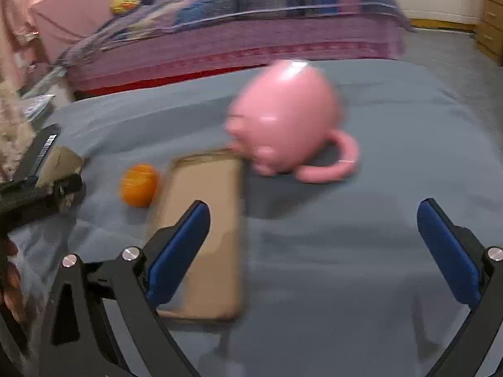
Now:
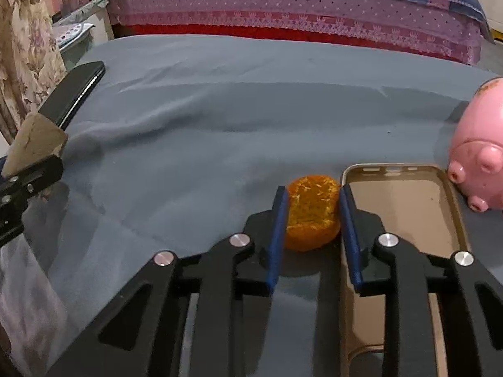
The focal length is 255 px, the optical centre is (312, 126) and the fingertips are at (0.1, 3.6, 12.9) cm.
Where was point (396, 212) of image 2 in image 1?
[197, 185]
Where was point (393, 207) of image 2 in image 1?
[197, 181]
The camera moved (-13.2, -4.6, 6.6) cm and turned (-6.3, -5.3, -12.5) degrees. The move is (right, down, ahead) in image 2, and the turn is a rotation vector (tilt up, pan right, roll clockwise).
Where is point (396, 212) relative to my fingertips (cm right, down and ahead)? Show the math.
Same point in image 1: (197, 185)
Lens distortion: too large to triangulate
Depth by eye: about 13.9 cm
Right of the camera: about 5.0 cm
Down from the camera: about 5.1 cm
From the fingertips = (right, down, depth) - fingertips = (5.0, 5.1, 13.9) - (0.1, 3.6, 12.9) = (4.9, 1.5, 1.0) cm
Between the fingers? maybe
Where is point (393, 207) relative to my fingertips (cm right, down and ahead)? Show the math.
Same point in image 1: (197, 181)
Lens distortion: too large to triangulate
Depth by eye: about 14.1 cm
Right of the camera: about 4.8 cm
Down from the camera: about 4.8 cm
From the fingertips = (right, down, depth) - fingertips = (4.8, 4.8, 14.1) - (0.1, 3.6, 12.9) = (4.7, 1.2, 1.2) cm
Between the fingers? maybe
